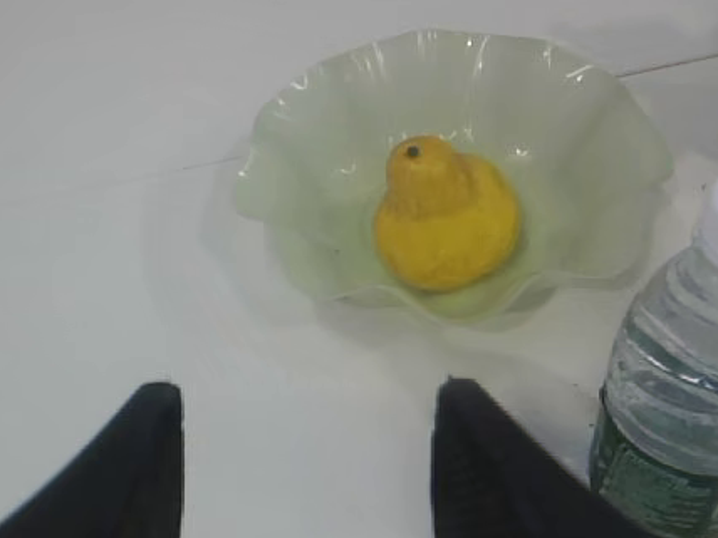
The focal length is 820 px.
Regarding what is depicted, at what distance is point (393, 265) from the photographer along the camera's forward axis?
423 mm

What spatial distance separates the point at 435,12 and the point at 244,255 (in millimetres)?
263

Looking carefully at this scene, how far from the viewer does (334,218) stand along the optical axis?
1.569 feet

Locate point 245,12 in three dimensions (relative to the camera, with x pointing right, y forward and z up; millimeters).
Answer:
(-89, 635, 202)

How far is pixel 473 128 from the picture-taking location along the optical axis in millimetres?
508

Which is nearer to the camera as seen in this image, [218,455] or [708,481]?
[708,481]

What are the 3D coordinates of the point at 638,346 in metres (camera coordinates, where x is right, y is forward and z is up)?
(0.090, 0.279, -0.025)

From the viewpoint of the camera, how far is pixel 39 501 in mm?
84

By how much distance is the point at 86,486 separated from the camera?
87 millimetres

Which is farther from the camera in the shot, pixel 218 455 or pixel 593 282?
pixel 593 282

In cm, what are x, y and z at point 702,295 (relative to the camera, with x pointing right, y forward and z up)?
(10.0, 25.4, -0.7)

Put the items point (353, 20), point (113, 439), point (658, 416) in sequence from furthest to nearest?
1. point (353, 20)
2. point (658, 416)
3. point (113, 439)

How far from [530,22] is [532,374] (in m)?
0.296

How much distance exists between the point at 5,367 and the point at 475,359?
24.5 centimetres

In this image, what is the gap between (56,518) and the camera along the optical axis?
81mm

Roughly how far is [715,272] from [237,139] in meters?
0.354

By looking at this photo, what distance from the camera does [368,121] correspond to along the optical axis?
19.73 inches

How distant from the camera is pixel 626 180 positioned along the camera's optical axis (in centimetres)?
43.5

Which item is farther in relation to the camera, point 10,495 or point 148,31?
point 148,31

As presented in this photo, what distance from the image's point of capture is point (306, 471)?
383mm

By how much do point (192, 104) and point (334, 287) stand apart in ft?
0.728

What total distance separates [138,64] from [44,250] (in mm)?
186

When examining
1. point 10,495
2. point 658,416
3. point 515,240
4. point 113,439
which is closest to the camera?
point 113,439
